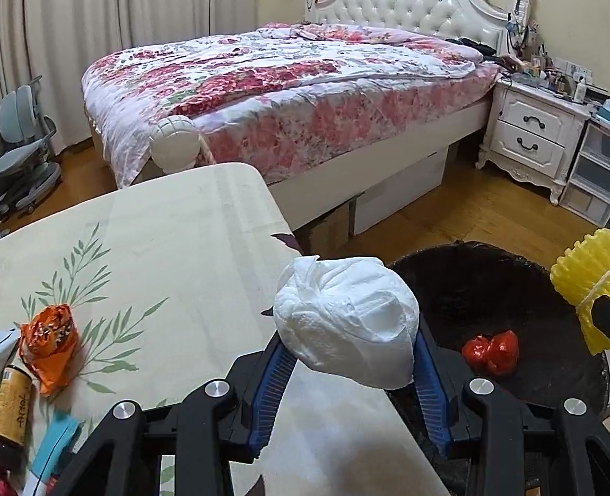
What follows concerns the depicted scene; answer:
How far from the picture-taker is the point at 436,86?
1016mm

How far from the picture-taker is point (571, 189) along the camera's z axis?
1300mm

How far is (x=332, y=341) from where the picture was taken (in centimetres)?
9.4

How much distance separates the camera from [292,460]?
0.454 ft

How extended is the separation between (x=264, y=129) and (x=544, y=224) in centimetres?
139.9

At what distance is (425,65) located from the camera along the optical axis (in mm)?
1041

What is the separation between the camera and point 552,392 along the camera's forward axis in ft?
0.796

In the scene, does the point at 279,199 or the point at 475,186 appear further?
the point at 475,186

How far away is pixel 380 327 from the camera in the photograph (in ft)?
0.311

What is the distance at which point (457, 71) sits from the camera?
1117 mm

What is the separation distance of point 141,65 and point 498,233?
6.098ft

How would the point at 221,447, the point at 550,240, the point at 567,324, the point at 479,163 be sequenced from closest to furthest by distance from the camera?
the point at 221,447 < the point at 567,324 < the point at 550,240 < the point at 479,163

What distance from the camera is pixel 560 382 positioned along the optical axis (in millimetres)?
242

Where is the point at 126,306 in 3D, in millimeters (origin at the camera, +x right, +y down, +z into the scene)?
(-133, 42, 211)

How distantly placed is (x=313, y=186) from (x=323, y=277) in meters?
0.777

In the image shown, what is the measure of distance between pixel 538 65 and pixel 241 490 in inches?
84.03

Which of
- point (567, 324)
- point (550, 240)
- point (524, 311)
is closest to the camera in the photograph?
point (567, 324)

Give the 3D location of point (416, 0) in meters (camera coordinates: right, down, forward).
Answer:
(0.705, -1.726, 1.676)

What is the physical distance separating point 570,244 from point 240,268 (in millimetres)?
1568

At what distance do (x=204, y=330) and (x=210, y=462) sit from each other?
0.496ft

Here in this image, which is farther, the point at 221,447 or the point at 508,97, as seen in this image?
the point at 508,97

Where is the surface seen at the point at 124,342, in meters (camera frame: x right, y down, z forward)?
(-0.122, 0.062, 0.188)

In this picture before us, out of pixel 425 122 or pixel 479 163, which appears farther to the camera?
pixel 479 163
